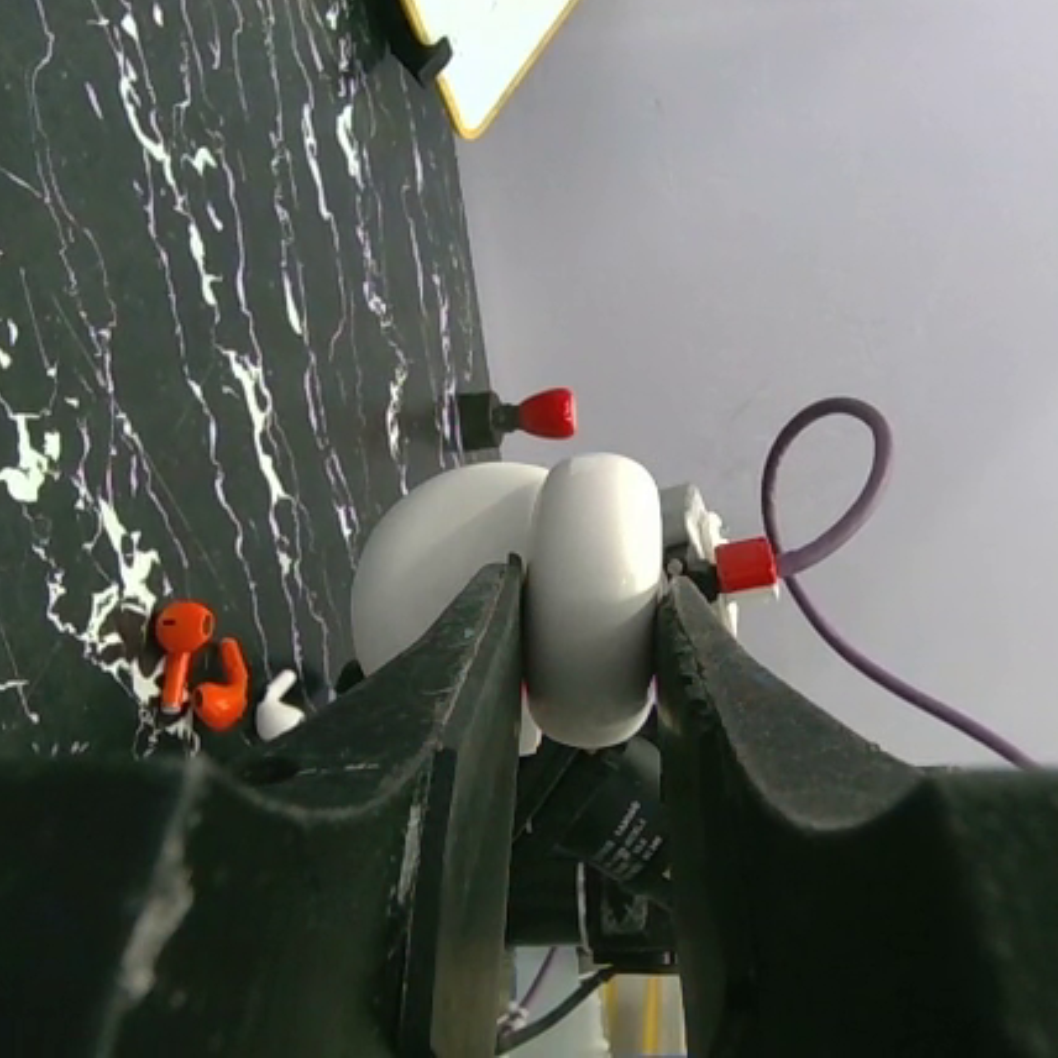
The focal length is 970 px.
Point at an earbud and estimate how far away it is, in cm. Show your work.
Pixel: (186, 624)
Edge pixels: (161, 695), (192, 601)
Span in the image = √((192 − 161)² + (695 − 601)²) = 99 px
True span ≈ 3.0 cm
Distance = focal length × true span ÷ span in the image = 970 × 3.0 ÷ 99 = 29.4 cm
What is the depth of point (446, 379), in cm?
64.3
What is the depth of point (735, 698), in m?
0.093
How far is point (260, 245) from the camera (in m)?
0.387
